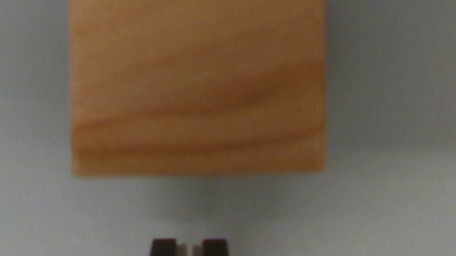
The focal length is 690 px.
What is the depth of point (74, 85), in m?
0.12
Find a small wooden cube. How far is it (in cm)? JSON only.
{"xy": [198, 14], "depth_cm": 11.6}
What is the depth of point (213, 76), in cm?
11.7
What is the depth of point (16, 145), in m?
0.16
